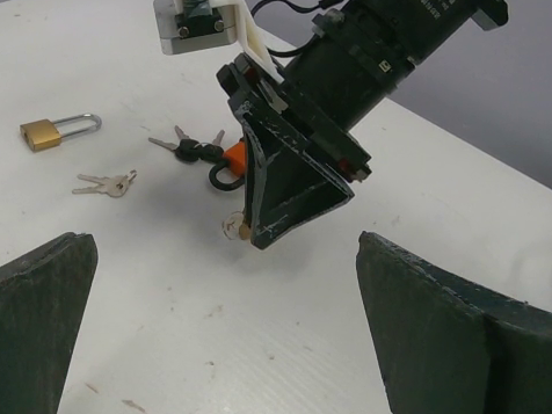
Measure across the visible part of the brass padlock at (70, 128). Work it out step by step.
Actual size: about 7.4 cm
Opposite edges: (24, 139), (101, 121)
Size in the image = sqrt((101 - 24)^2 + (139 - 121)^2) = 79 px
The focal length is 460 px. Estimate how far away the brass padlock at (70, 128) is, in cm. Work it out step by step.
Depth = focal length * actual size / size in the image = 460 * 7.4 / 79 = 43.1 cm
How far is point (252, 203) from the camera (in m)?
0.310
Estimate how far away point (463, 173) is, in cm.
51.3
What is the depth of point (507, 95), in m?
0.546
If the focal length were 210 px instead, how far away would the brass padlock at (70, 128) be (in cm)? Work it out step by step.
Depth = focal length * actual size / size in the image = 210 * 7.4 / 79 = 19.7 cm
